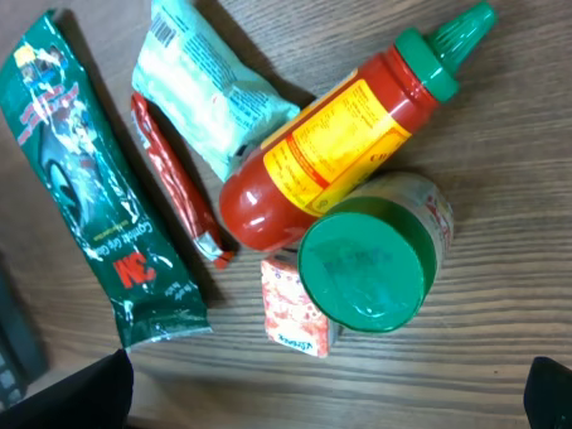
Someone sees this photo directly on a screen. Which half, right or left, should they look at to find the green pack?
a. right b. left
Answer:
b
Hooking the green pack and towing it rightward across the picture would take it which way, toward the centre or away from the centre?
a. away from the centre b. toward the centre
Answer:
b
